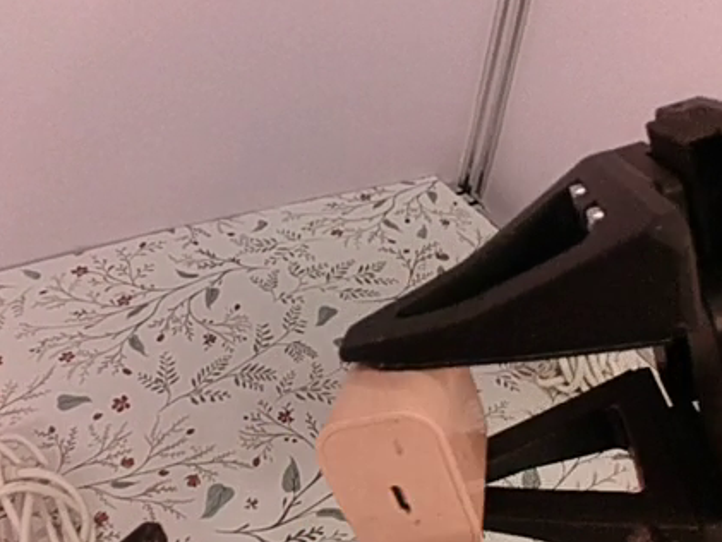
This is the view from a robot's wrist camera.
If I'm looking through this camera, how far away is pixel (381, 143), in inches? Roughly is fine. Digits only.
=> 29
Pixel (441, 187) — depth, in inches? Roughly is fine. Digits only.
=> 32
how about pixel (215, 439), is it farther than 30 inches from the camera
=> no
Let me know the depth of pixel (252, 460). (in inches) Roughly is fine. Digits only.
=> 17
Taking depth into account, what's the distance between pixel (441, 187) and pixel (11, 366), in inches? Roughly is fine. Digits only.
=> 23
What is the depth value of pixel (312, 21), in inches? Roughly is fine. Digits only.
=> 23
